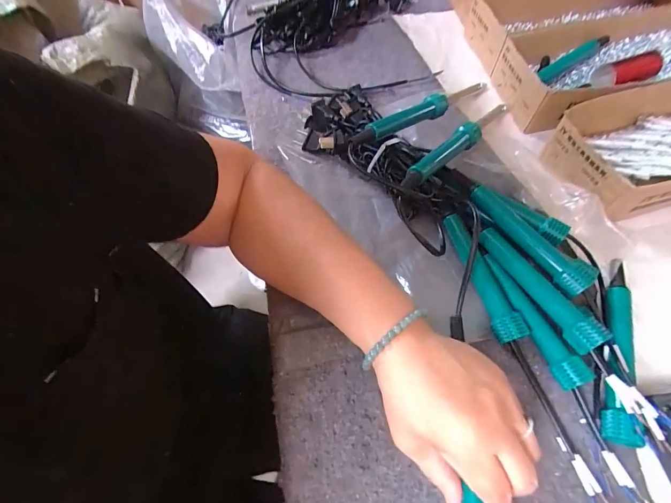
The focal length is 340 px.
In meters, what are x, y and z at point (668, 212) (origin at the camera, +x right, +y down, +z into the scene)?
(0.333, -0.039, 0.342)

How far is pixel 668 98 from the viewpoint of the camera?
1.202 ft

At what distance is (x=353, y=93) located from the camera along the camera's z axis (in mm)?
407

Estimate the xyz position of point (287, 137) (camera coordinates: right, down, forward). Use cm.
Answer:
(-5.7, -13.5, 40.5)

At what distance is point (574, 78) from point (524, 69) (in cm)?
9.1

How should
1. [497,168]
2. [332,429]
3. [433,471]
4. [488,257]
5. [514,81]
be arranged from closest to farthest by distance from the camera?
[433,471]
[332,429]
[488,257]
[497,168]
[514,81]

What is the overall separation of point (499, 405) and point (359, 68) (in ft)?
1.507

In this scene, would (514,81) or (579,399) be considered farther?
(514,81)

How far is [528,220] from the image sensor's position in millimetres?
310

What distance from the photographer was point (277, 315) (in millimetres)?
297

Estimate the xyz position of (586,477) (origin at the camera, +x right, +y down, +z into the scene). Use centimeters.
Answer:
(17.2, 15.5, 23.4)

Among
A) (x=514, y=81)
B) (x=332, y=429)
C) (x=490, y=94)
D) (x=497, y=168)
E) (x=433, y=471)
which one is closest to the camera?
(x=433, y=471)

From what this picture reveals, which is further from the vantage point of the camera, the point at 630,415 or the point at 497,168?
the point at 497,168

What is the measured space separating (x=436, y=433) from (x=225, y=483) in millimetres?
383

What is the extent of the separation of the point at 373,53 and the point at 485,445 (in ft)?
1.647

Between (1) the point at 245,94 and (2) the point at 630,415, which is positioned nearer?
(2) the point at 630,415

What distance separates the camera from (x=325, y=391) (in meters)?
0.267

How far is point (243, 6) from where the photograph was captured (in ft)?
1.877

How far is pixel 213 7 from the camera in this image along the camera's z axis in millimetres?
669

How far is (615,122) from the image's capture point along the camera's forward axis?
0.370 m

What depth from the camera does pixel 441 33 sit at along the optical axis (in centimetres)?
48.9

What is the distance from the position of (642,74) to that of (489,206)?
248 mm

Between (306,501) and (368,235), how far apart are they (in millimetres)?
223
